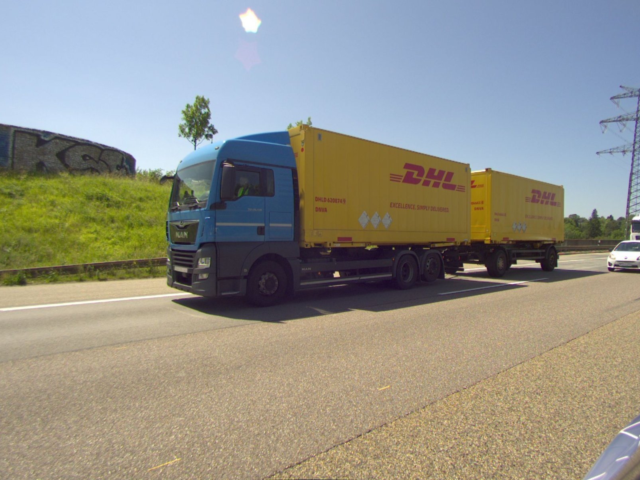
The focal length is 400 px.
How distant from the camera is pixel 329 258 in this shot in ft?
32.2

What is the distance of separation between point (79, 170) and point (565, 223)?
2558 cm

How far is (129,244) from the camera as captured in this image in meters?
17.0

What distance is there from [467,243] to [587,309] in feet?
18.5

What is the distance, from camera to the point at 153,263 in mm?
14627

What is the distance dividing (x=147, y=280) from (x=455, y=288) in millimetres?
9937

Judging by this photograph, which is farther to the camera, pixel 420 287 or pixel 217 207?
pixel 420 287

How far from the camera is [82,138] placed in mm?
22215

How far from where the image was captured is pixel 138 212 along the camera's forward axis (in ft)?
63.4

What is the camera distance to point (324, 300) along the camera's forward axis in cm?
925

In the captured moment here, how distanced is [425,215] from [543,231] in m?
8.83

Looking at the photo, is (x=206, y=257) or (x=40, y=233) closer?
(x=206, y=257)

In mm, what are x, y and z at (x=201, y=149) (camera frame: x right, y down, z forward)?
(-2648, -1950, 8821)

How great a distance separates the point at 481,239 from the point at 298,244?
916 cm

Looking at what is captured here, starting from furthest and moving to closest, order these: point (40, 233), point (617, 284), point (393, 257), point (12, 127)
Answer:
point (12, 127), point (40, 233), point (617, 284), point (393, 257)

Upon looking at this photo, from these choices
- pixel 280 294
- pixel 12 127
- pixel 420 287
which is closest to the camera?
pixel 280 294

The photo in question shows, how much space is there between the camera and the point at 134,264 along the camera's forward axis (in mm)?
14157

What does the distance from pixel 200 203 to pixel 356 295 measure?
14.6 feet

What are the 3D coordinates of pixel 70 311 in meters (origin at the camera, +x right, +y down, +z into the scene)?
(-4.86, 1.33, 7.67)

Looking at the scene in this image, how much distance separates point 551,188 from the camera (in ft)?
60.1

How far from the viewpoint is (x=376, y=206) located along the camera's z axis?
10610mm

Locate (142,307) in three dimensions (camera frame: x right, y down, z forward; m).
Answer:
(-3.69, 1.35, 8.20)

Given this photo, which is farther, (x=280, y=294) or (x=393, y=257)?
(x=393, y=257)
